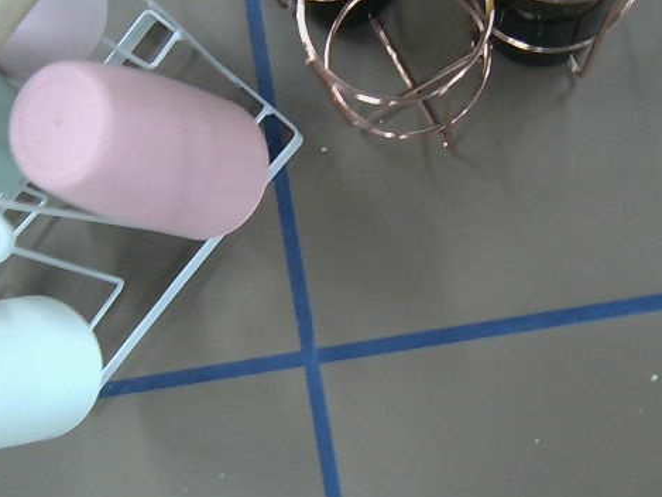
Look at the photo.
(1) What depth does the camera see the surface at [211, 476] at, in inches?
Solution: 16.0 in.
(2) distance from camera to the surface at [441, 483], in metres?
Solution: 0.380 m.
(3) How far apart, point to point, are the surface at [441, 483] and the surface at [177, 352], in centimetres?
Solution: 18.2 cm.
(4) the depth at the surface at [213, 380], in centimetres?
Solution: 41.2 cm.
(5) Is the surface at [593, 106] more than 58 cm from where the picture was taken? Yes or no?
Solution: No.
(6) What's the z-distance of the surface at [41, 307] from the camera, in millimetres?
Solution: 332 mm.
